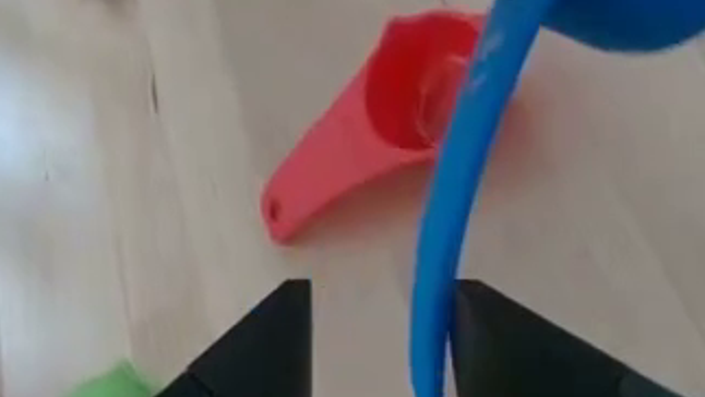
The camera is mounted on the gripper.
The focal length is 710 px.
**please estimate depth for pixel (212, 114)
Give it in centimetres.**
37.0 cm

**Now find how far pixel (524, 326) is from pixel (156, 64). Give it in centimetres.**
35.3 cm

**How far is pixel (692, 171) from pixel (212, 114) (centimetres)?**
22.8 cm

**the camera and pixel (156, 64) more than 20 cm apart?**
yes

**What's the camera's distance to pixel (291, 70) (centimetres)?**
35.4 cm

